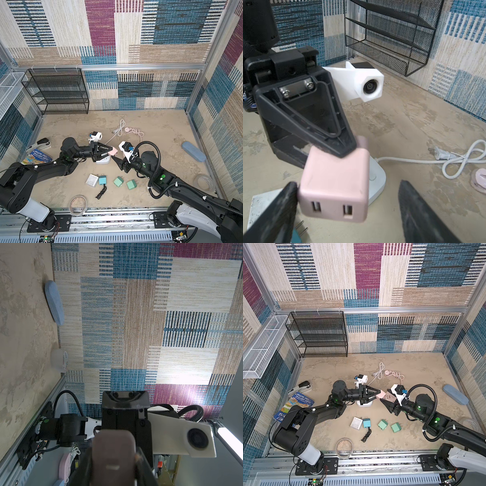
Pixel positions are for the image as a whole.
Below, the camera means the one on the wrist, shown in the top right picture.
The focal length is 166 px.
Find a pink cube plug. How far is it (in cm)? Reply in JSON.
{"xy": [335, 182], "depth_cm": 9.3}
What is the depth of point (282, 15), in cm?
62.2
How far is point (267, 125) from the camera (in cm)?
14.7
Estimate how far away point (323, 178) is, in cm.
9.5
